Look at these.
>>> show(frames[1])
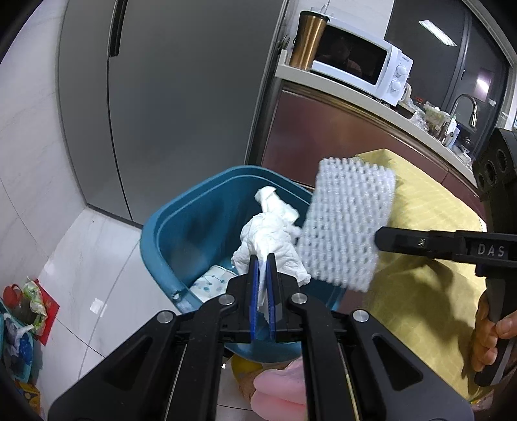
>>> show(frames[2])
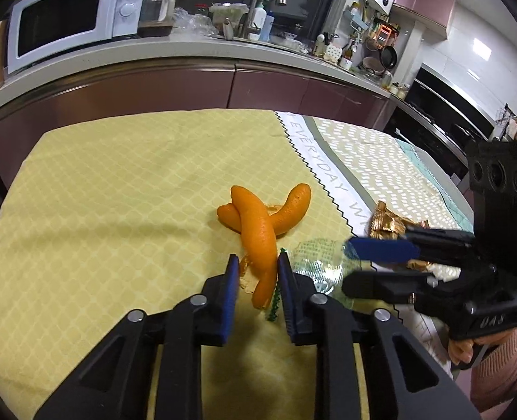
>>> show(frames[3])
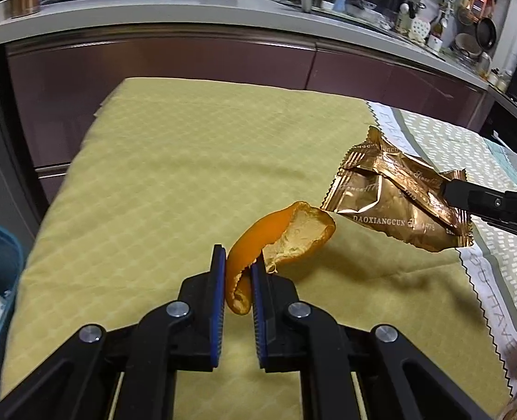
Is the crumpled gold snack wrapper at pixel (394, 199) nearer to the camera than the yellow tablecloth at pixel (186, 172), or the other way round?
the crumpled gold snack wrapper
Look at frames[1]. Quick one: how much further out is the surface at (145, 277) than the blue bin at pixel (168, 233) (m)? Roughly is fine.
0.54 m
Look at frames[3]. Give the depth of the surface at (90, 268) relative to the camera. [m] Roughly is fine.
0.15 m
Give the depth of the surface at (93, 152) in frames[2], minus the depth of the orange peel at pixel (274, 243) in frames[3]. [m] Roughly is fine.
0.03 m
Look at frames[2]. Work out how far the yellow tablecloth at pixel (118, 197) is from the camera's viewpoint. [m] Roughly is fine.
0.14 m
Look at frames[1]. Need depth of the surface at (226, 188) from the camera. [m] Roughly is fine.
0.26 m
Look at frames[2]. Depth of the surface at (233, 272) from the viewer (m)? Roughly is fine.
0.10 m
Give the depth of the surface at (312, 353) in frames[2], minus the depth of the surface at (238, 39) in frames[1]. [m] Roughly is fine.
-0.22 m
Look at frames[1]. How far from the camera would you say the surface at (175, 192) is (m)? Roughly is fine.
0.66 m
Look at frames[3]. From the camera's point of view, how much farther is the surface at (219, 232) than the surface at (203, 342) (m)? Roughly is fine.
0.12 m
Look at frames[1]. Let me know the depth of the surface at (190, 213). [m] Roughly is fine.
0.22 m
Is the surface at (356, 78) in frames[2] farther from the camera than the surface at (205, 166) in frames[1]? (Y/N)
Y
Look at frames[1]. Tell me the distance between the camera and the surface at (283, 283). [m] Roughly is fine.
0.09 m
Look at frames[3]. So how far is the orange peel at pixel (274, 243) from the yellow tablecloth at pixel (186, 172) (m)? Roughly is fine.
0.12 m
